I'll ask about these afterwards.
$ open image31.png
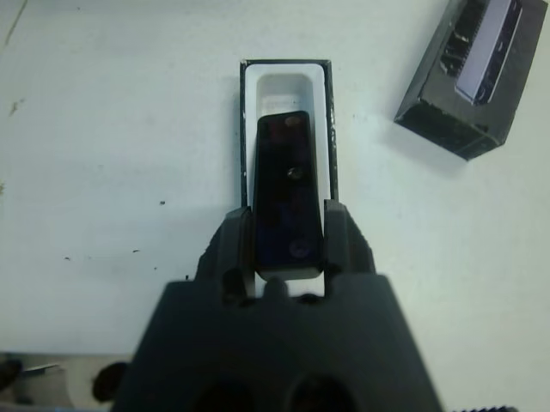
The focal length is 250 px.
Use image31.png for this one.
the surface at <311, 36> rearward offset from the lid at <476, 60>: 2.4 centimeters
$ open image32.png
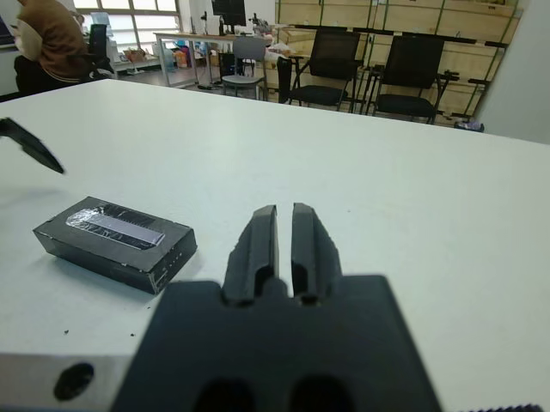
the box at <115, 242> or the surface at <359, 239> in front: The box at <115, 242>
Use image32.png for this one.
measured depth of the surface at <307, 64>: 249.0 centimeters
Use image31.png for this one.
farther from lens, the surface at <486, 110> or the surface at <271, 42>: The surface at <271, 42>
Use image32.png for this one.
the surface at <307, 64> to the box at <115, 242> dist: 278.4 centimeters
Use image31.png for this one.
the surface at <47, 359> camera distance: 13.2 centimeters
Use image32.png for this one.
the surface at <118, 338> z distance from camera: 16.4 centimeters
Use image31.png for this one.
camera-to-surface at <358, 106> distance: 16.1 centimeters
